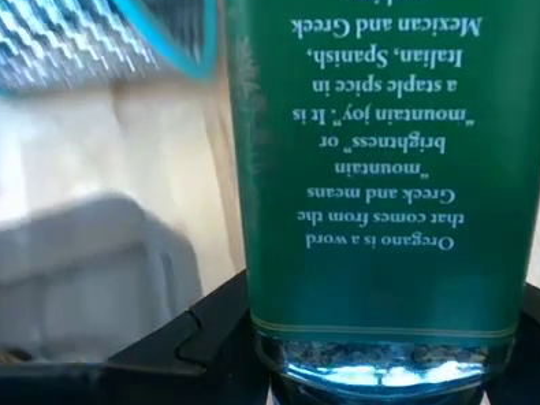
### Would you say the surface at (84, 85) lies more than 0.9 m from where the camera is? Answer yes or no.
no

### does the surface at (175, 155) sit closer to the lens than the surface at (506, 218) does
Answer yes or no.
no

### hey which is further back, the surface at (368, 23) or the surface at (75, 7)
the surface at (75, 7)

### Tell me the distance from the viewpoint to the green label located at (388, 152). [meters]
0.058 m

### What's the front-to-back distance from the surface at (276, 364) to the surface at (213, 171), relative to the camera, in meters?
0.281 m

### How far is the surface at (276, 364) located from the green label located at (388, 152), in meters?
0.039 m

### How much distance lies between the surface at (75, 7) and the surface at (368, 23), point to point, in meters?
0.282 m

